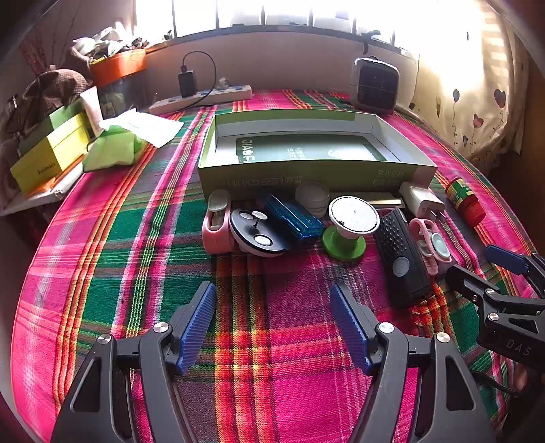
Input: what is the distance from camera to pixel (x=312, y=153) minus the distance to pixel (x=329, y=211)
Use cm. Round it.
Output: 10 cm more distance.
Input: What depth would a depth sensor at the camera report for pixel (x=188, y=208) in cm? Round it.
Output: Pixel (x=188, y=208) sits about 17 cm away.
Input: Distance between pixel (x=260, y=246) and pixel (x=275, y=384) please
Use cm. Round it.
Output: Just about 8 cm.
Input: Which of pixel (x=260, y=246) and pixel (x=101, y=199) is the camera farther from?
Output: Pixel (x=101, y=199).
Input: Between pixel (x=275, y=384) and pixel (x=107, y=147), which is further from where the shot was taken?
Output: The more distant is pixel (x=107, y=147).
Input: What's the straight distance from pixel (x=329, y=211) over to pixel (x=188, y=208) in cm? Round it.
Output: It's about 12 cm.
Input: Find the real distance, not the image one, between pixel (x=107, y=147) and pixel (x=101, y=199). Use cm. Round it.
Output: Roughly 8 cm in a straight line.
